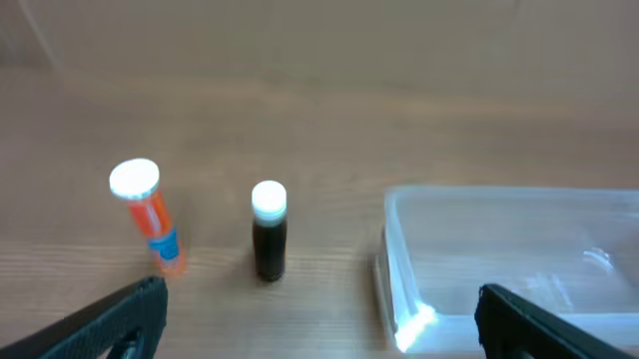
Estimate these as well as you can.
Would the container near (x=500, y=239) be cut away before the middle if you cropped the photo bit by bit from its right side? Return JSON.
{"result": "yes"}
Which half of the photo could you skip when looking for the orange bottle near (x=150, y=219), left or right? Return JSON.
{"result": "right"}
